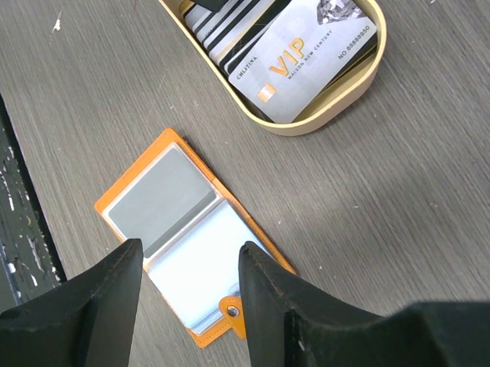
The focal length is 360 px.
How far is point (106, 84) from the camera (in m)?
0.34
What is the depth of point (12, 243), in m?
0.39
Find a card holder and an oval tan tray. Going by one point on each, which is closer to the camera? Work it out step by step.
Card holder: at (159, 253), depth ≈ 30.6 cm
Oval tan tray: at (348, 89), depth ≈ 22.0 cm
Comparison: 22.0 < 30.6
Closer to the camera: oval tan tray
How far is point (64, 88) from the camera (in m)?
0.36
